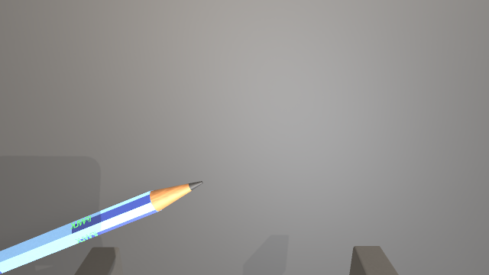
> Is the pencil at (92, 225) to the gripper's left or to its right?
left
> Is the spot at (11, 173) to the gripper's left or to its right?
left
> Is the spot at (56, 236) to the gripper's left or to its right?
left
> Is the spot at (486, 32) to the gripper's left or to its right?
right
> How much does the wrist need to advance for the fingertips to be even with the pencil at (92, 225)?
around 33 millimetres
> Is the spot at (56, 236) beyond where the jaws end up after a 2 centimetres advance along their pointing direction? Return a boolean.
true
